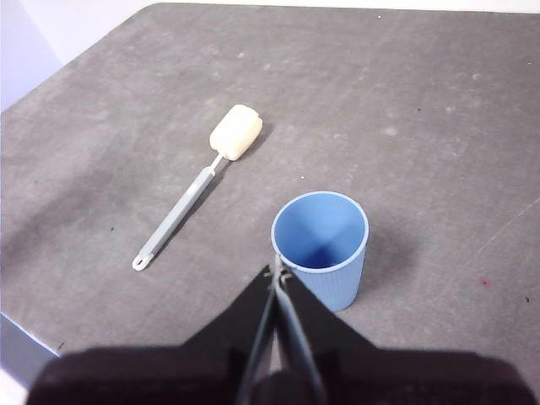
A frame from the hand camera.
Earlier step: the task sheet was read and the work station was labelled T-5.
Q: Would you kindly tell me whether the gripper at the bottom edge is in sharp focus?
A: No, it's mostly blurry.
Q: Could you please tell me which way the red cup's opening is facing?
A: The cup is blue; its opening faces up.
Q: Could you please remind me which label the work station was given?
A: T-5
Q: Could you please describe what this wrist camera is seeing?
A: The view looks down on a dark grey, slightly worn surface with a blue cup standing upright on it. To the left of the cup lies a tool with a grey handle and a pale, cream-coloured head. The dark gripper fingers reach in from the bottom of the picture.
Q: How far from the tips of my gripper is the cup brush at (196, 190), in cm?
A: approx. 40.1 cm
